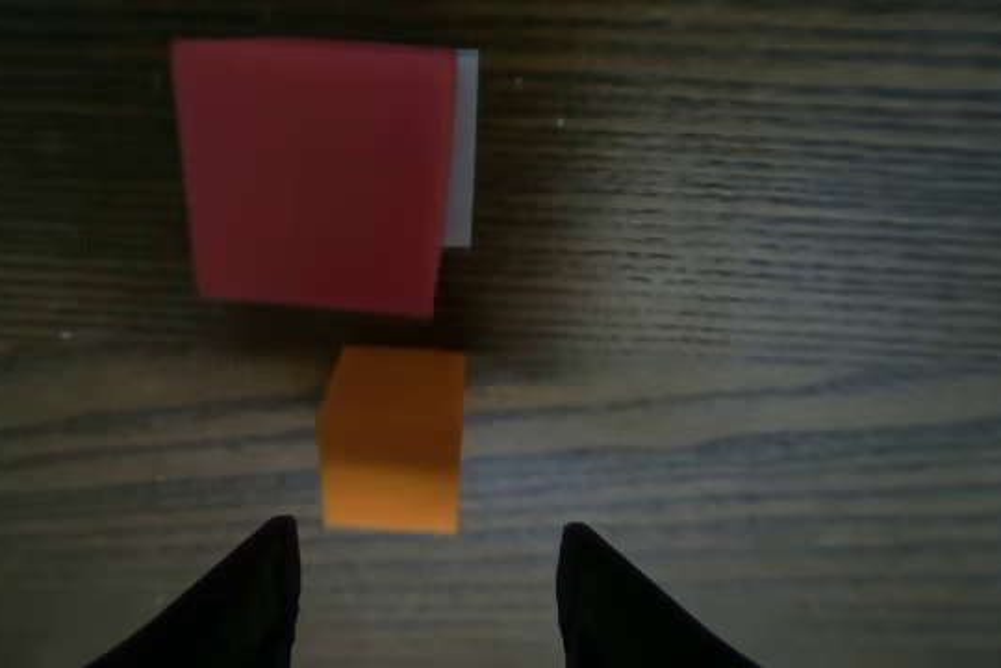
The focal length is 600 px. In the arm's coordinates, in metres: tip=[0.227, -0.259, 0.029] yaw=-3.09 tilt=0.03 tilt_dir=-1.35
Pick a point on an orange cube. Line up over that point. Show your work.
Orange cube: pixel (390, 414)
Where the gripper would land: (426, 508)
Gap right in the picture ≈ -0.007 m
Gap up in the picture ≈ 0.015 m
Picture right, in the arm's axes = (cos(yaw), sin(yaw)) = (cos(-3.09), sin(-3.09)) = (-0.999, -0.052)
Picture up, in the arm's axes = (-sin(yaw), cos(yaw)) = (0.052, -0.999)
Move = gap right · picture right + gap up · picture up = -0.007 · (-0.999, -0.052) + 0.015 · (0.052, -0.999) = (0.008, -0.015) m
Goal = tip + move = (0.227, -0.259) + (0.008, -0.015) = (0.235, -0.274) m
Distance to move = √(0.008² + (-0.015)²) = 0.017 m
Lined up to begin with (within 0.02 m)? 0.017 < 0.02, so yes
